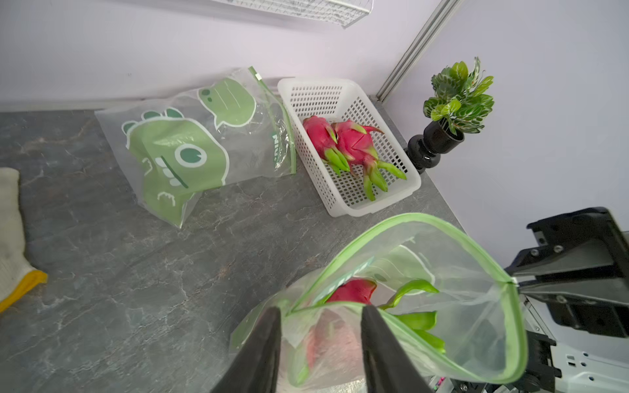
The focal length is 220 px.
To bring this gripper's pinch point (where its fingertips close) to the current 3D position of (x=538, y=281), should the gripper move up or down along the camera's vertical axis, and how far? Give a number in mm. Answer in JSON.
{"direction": "down", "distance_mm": 22}

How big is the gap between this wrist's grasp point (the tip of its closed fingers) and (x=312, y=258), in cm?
37.1

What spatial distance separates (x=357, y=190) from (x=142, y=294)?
1.552 ft

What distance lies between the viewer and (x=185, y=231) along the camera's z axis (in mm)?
389

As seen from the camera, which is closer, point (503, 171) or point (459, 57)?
point (503, 171)

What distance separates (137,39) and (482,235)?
97.7 cm

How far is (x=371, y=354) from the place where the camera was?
77 millimetres

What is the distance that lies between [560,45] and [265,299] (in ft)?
2.708

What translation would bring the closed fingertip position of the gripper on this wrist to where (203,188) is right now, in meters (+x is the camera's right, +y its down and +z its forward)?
(-0.179, -0.058, 0.254)

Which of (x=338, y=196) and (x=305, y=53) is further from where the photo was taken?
(x=305, y=53)

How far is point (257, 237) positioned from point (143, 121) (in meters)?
0.253

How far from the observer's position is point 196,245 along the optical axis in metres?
0.385

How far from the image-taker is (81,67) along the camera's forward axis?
0.400m

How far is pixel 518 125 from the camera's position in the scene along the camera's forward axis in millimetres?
587

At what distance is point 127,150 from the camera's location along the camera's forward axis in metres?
0.323

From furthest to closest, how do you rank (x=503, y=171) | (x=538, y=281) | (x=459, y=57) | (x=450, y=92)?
(x=459, y=57), (x=503, y=171), (x=450, y=92), (x=538, y=281)

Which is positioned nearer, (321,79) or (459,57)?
(321,79)

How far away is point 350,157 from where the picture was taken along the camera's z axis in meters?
0.541

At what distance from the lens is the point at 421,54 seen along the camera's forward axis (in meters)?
0.755

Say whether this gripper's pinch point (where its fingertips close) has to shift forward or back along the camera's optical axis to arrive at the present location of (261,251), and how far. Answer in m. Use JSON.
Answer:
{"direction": "forward", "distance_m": 0.330}

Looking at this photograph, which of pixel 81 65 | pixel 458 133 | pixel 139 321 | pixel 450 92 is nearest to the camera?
pixel 139 321

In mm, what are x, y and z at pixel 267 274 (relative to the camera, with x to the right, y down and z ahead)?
(-93, 141, 410)

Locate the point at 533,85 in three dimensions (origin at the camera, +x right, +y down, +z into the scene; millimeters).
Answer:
(542, -253, 553)

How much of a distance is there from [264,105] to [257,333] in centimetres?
45.4

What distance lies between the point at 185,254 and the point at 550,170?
0.842 metres

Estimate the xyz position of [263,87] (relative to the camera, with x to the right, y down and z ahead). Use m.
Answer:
(-0.120, -0.221, 0.492)

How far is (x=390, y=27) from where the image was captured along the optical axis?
2.142 feet
